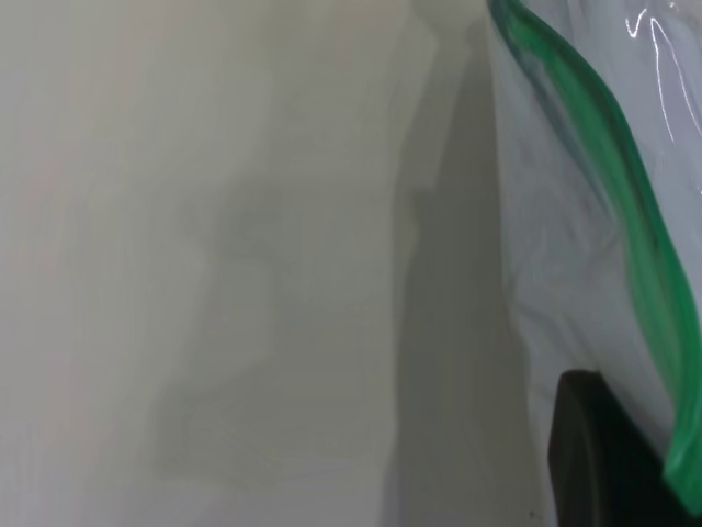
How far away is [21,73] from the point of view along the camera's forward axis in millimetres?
281

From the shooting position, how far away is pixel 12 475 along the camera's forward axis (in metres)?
0.205

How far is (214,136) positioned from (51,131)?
2.51 inches

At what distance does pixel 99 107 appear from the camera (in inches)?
10.97

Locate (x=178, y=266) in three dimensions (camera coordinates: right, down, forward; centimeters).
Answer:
(-6.6, -0.2, 24.7)

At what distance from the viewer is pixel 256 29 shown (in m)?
0.309

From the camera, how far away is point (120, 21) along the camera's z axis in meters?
0.303

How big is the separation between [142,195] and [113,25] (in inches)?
3.64

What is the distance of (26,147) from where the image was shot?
265 mm

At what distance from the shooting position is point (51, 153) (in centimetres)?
26.5

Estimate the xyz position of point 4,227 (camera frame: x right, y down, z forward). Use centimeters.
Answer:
(-12.8, -1.6, 24.6)

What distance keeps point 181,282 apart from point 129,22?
13.5cm

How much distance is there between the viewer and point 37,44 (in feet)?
0.949

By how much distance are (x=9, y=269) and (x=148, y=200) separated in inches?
2.13

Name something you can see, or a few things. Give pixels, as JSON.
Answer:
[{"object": "zipper", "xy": [625, 198]}]
